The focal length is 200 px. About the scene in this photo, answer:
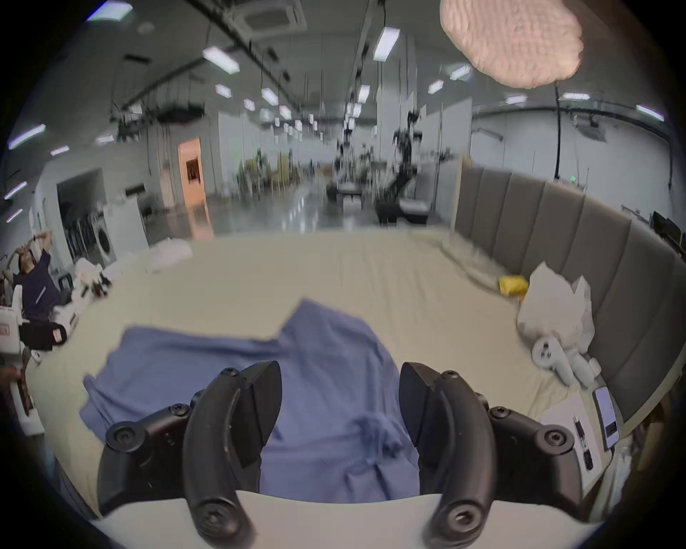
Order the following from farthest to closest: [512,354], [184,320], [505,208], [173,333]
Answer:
[505,208], [184,320], [173,333], [512,354]

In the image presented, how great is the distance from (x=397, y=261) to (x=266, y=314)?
1.415 ft

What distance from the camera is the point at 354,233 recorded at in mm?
893

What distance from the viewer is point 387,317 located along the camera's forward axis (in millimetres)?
427

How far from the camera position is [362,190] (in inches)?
148.71

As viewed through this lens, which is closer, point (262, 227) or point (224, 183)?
point (262, 227)

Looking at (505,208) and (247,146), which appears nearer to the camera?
(505,208)

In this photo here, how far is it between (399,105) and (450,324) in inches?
240.03

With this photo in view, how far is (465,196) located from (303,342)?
0.932 m

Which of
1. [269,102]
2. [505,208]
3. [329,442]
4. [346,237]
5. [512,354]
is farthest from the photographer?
[269,102]

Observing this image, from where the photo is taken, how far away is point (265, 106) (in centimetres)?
480.5

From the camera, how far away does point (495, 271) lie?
0.570 metres

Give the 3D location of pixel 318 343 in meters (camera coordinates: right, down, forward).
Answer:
(-0.043, 0.121, 0.342)

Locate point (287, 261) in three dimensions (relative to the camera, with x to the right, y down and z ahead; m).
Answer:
(-0.185, -0.043, 0.655)

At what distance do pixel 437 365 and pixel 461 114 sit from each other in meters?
2.946

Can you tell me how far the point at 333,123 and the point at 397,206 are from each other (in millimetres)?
5339

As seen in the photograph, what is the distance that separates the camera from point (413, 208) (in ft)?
7.608

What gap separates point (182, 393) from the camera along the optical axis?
0.237 metres

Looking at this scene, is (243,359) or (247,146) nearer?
(243,359)

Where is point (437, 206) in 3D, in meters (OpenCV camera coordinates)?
(1.563, -1.130, 3.013)

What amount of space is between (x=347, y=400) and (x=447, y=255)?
62.0 centimetres

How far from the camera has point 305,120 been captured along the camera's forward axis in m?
5.327

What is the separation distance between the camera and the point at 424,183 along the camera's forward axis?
335.5 cm
